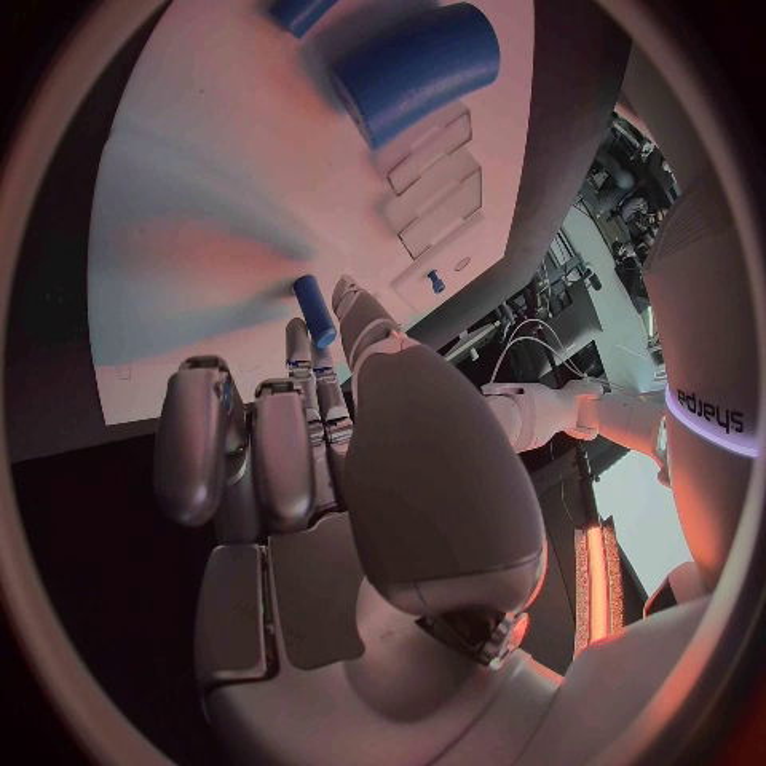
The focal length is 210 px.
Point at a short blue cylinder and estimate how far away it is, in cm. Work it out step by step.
Location: (318, 318)
Endpoints: (302, 276), (328, 345)
Apparent size = √((328 − 302)² + (345 − 276)²) = 74 px
Real size ≈ 4.4 cm
Distance = focal length × real size ÷ apparent size = 210 × 4.4 ÷ 74 = 12.5 cm
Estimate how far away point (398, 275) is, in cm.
20.3
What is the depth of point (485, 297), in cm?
44.1
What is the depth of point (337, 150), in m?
0.08
